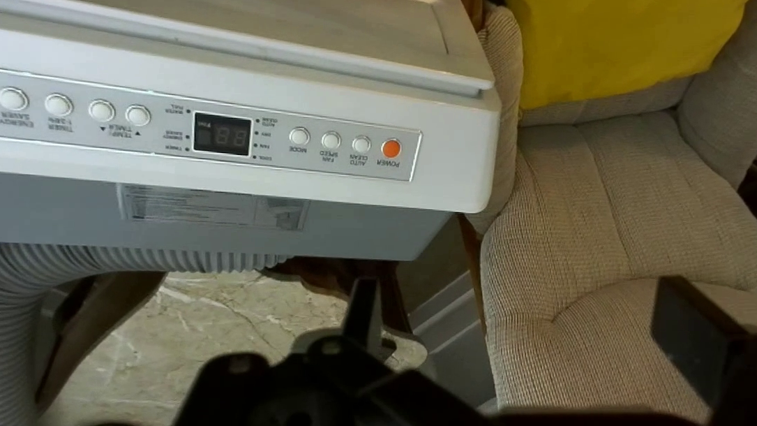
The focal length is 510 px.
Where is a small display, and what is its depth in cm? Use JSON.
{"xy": [222, 135], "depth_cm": 39.5}
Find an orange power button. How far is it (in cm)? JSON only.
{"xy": [391, 148], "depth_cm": 44.2}
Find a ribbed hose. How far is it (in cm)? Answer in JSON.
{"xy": [2, 364], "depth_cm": 76.6}
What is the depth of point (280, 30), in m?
0.39
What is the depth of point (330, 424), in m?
0.12
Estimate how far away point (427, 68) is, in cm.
42.7
